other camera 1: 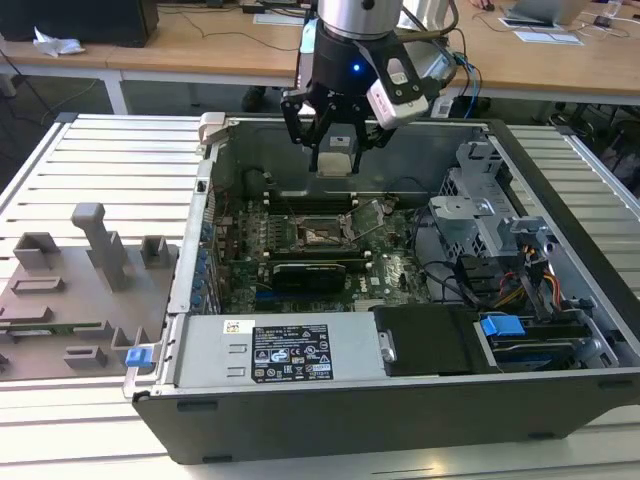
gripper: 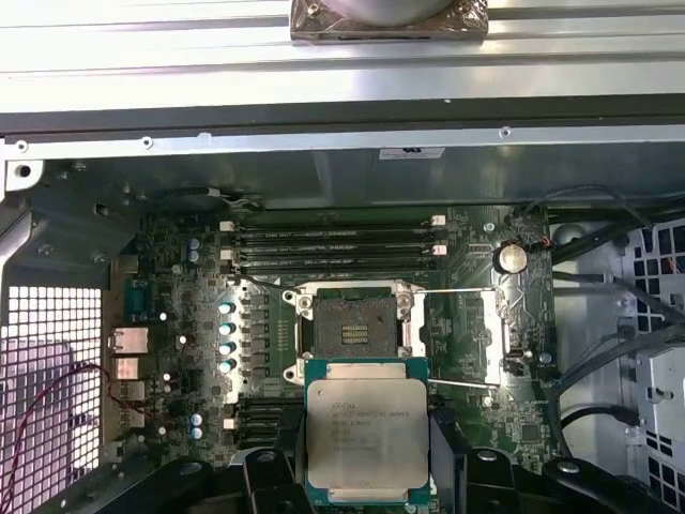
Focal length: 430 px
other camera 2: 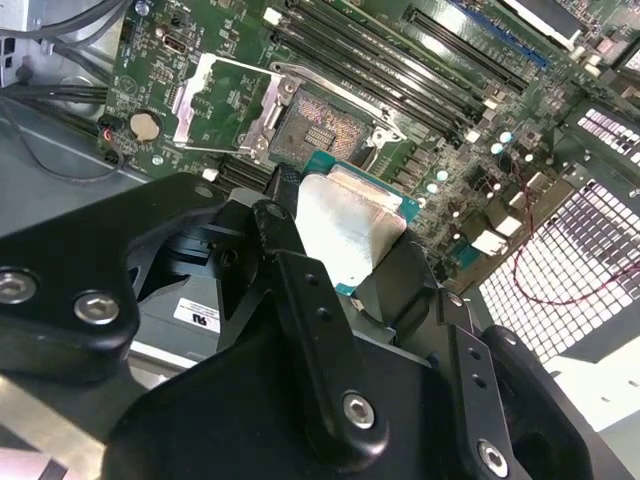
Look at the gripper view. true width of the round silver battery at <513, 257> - 22 mm
